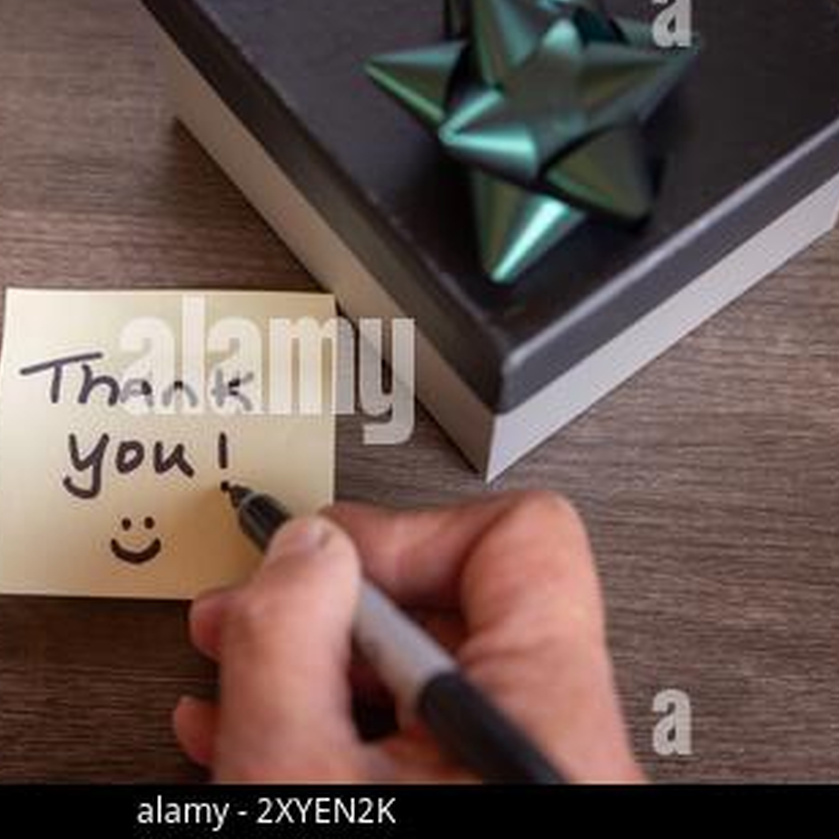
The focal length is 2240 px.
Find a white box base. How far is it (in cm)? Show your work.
Location: (431, 369)
Endpoints: (175, 113), (682, 336)
Size in pixels = sqrt((682 - 175)**2 + (336 - 113)**2) = 554 px
True size ~ 12.9 cm
Distance from the camera = focal length * true size / size in pixels = 2240 * 12.9 / 554 = 52.2 cm
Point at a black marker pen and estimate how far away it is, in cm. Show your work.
Location: (420, 674)
Endpoints: (232, 486), (562, 783)
Size in pixels = sqrt((562 - 232)**2 + (783 - 486)**2) = 444 px
True size ~ 8.5 cm
Distance from the camera = focal length * true size / size in pixels = 2240 * 8.5 / 444 = 42.9 cm
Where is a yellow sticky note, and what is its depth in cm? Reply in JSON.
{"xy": [151, 437], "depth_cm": 52.2}
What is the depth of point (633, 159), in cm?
46.8
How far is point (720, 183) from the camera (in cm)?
48.2
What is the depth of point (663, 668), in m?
0.50
